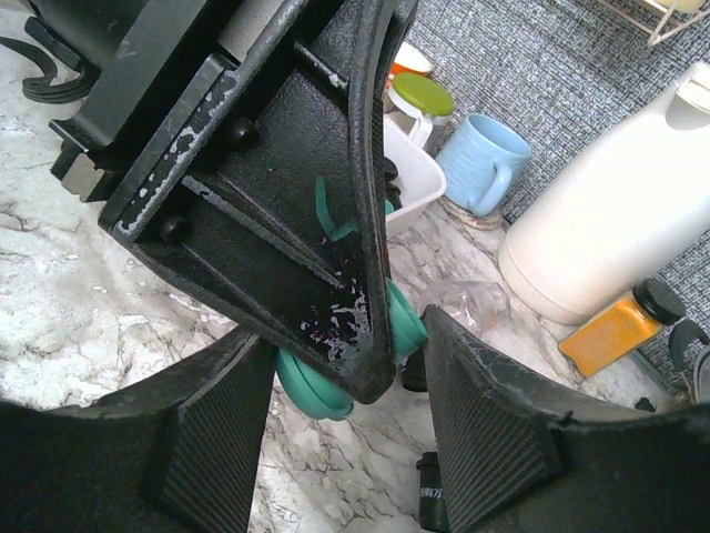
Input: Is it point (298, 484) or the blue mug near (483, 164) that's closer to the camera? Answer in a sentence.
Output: Point (298, 484) is closer to the camera.
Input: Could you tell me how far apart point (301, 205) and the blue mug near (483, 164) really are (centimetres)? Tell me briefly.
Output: Somewhere around 43.0 centimeters.
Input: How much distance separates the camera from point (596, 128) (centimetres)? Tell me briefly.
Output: Estimated at 52.0 centimeters.
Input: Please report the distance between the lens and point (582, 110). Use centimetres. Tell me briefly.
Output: About 52.5 centimeters.
